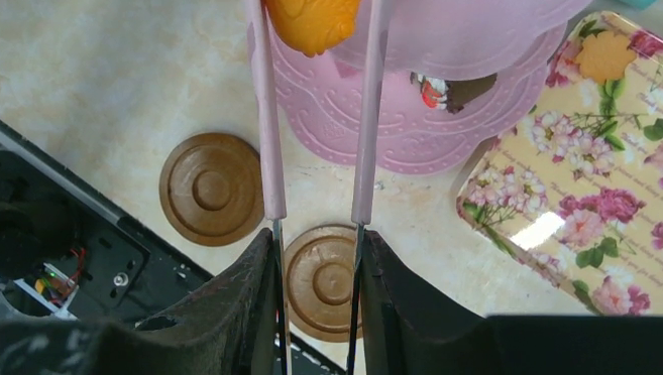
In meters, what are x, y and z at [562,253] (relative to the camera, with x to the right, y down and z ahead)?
(0.201, 0.058, 0.377)

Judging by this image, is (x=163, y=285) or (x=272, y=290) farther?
(x=163, y=285)

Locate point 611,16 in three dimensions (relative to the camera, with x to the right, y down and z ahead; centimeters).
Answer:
(23.1, -14.1, 35.0)

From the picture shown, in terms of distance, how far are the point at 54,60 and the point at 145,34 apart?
0.106 meters

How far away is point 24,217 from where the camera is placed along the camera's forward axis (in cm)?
36.4

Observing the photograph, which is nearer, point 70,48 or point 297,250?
point 297,250

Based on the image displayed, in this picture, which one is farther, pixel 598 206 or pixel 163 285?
pixel 163 285

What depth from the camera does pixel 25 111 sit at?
0.458 metres

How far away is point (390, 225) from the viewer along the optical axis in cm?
40.4

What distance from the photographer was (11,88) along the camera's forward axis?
459mm

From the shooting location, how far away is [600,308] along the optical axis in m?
0.376

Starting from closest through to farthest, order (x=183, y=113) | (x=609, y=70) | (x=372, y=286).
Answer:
(x=372, y=286)
(x=609, y=70)
(x=183, y=113)

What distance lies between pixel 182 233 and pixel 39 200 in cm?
14.9

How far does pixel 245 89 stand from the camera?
16.44 inches

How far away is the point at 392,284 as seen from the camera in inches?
3.69

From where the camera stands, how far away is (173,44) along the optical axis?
426mm

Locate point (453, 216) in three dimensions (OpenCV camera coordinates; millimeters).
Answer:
(110, 26, 394)

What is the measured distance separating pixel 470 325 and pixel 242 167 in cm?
36.2

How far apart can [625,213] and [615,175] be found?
0.033 metres

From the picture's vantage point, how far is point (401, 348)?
62 mm

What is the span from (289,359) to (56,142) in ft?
1.074

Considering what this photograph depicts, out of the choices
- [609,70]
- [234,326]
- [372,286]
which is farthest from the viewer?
[609,70]
